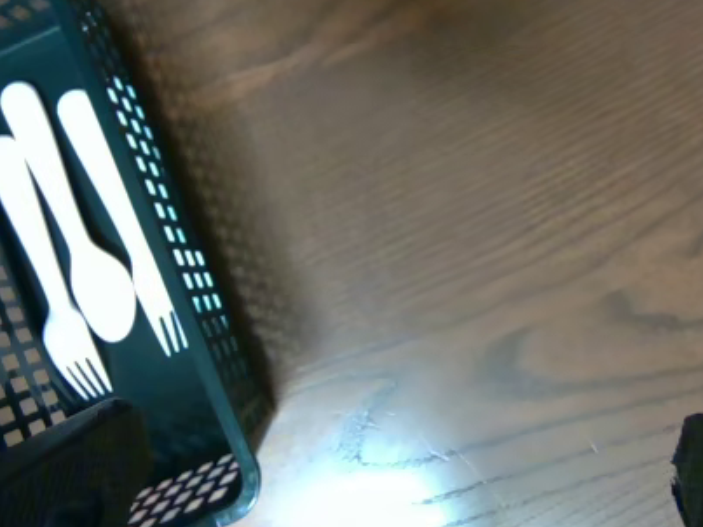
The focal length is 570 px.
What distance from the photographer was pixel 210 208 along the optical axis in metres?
0.334

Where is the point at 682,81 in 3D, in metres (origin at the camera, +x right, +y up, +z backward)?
(0.184, 0.101, -0.294)

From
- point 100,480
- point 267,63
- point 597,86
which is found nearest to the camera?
point 100,480

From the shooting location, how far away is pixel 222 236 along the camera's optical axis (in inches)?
13.11

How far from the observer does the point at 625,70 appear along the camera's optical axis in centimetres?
29.9

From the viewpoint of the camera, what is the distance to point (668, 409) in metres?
0.298

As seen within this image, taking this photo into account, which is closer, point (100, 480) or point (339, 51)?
point (100, 480)

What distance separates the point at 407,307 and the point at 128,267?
0.159m

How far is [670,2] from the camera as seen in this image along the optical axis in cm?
29.4

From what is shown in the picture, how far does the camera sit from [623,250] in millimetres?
300

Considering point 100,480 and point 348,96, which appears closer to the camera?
point 100,480

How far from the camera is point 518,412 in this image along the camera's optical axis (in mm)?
310

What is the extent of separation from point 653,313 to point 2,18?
392 millimetres

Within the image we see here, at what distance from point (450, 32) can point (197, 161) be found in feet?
0.533

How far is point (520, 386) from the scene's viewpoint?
310mm

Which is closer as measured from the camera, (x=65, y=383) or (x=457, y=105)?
(x=457, y=105)

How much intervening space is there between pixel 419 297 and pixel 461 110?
10.8 cm

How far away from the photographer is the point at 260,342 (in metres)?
0.331

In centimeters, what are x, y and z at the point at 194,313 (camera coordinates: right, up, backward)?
(-6.7, -2.1, -25.2)

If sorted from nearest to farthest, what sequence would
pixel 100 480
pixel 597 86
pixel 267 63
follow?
pixel 100 480
pixel 597 86
pixel 267 63

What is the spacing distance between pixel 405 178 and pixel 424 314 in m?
0.077

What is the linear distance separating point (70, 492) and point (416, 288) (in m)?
0.248

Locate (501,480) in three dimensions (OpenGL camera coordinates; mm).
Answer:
(84, -121, -312)
